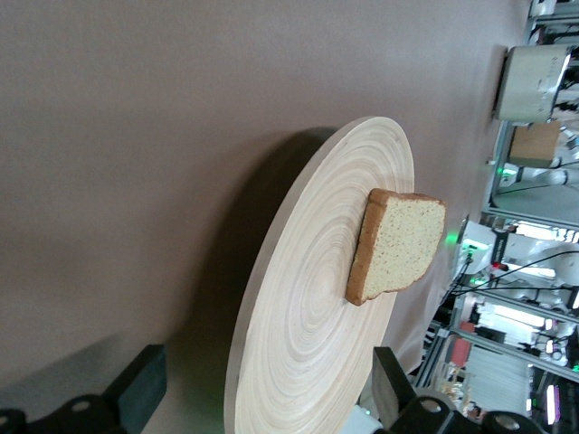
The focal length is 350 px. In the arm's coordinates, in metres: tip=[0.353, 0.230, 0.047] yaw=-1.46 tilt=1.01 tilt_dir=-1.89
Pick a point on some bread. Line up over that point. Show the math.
Bread: pixel (403, 225)
Where the gripper would land: (250, 343)
Offset right in the picture ≈ 0.227 m
Offset up in the picture ≈ -0.031 m, ignoring height (the point only appears above the landing spot because of the viewpoint)
Picture right, in the arm's axes = (cos(yaw), sin(yaw)) = (cos(-1.46), sin(-1.46)) = (0.111, -0.994)
Picture up, in the arm's axes = (-sin(yaw), cos(yaw)) = (0.994, 0.111)
Move = offset right * picture right + offset up * picture up = 0.227 * (0.111, -0.994) + (-0.031) * (0.994, 0.111) = (-0.006, -0.229) m
Goal = tip + move = (0.353, 0.230) + (-0.006, -0.229) = (0.347, 0.001) m
Distance to move = sqrt((-0.006)^2 + (-0.229)^2) = 0.229 m
Lined up before moving (within 0.02 m)? 0.229 >= 0.02, so no
